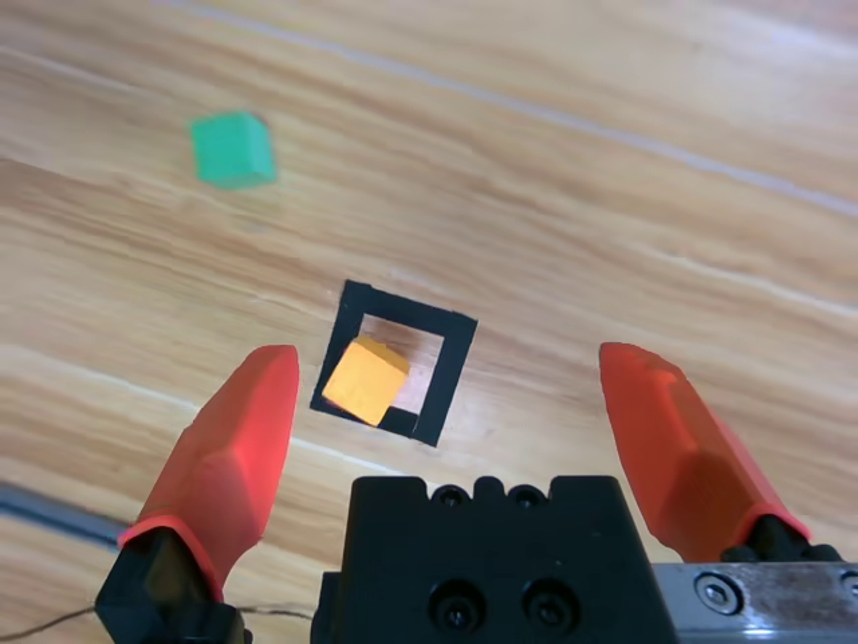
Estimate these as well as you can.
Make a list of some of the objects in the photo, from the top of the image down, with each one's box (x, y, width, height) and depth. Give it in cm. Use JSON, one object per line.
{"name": "green cube", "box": [190, 111, 86, 78], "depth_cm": 34.5}
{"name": "black square frame", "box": [310, 280, 167, 167], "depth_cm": 39.3}
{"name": "orange cube", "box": [323, 337, 86, 90], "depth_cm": 31.6}

